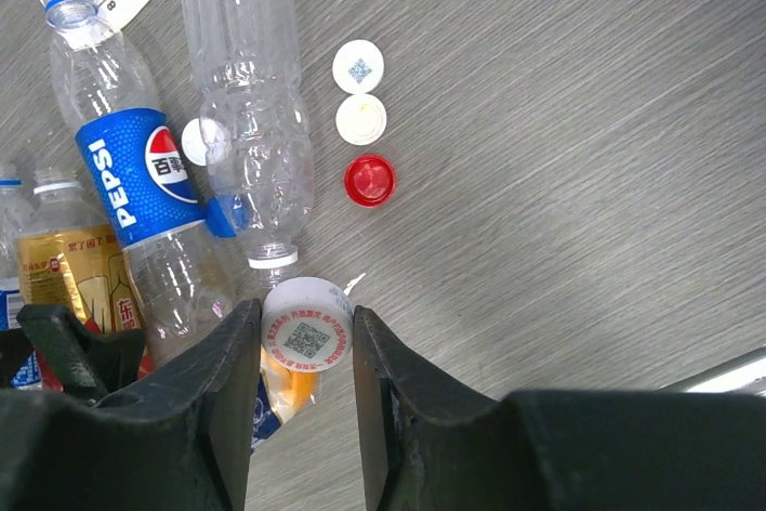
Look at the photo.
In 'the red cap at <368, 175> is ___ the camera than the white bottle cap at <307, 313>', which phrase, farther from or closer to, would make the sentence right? farther from
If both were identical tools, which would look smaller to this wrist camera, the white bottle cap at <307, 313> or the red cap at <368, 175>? the red cap
